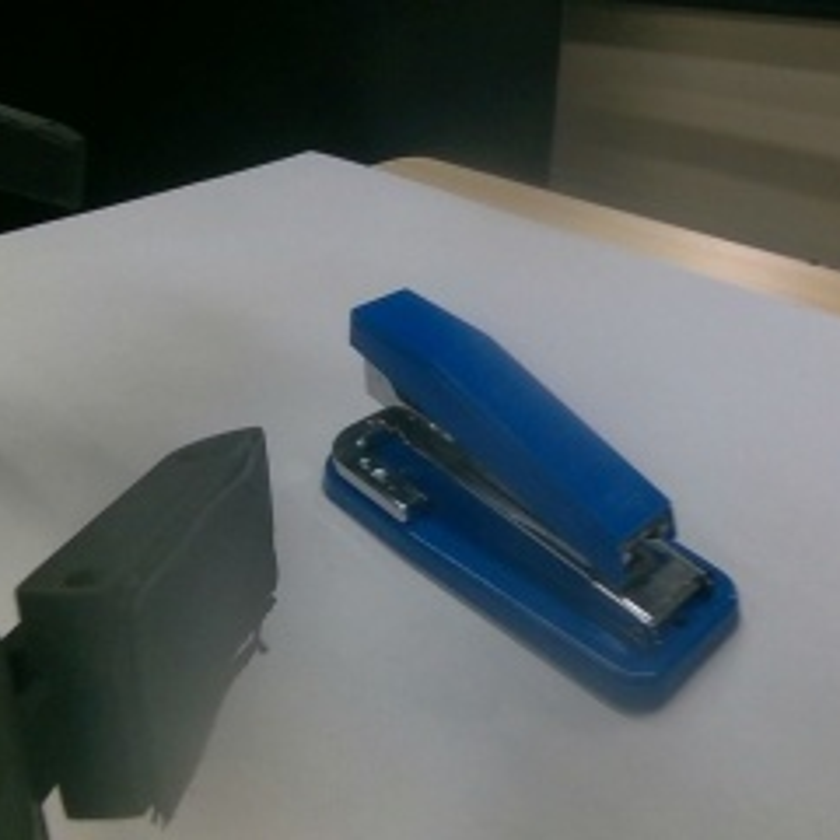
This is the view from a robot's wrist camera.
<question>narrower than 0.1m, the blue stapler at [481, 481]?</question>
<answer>Yes.</answer>
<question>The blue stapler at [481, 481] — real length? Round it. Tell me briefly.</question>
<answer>It's 0.12m long.</answer>
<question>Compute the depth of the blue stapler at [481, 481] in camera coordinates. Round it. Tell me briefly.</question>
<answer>The blue stapler at [481, 481] sits about 0.22m away.</answer>
